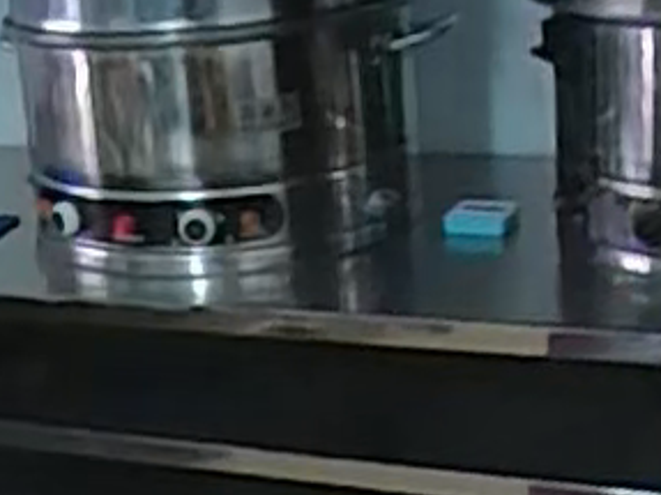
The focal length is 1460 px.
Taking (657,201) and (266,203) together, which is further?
(266,203)

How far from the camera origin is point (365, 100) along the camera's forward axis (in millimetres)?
1703

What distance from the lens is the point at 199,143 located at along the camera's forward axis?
182.9 cm

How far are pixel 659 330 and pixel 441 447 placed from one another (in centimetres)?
26.4

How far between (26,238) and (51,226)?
0.200ft

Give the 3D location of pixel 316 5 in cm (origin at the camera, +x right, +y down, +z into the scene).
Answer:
(-1.5, -25.1, 152.6)

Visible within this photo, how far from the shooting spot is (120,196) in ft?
5.65

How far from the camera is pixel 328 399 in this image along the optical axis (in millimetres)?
1620

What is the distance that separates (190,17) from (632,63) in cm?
45.5

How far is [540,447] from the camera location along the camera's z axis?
152.9 cm

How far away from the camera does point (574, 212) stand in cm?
156.9

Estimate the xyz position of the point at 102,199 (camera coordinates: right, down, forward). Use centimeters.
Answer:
(-27.4, -5.8, 174.1)

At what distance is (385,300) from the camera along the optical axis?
1665 millimetres

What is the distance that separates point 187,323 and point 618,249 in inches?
18.73

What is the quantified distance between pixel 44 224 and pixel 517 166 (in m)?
0.63

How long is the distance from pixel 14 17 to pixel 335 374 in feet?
2.07

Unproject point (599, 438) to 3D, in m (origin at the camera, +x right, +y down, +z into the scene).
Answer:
(0.271, 0.194, 1.509)

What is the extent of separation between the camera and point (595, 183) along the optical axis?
1.54 metres

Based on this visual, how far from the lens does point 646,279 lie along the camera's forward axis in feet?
5.10
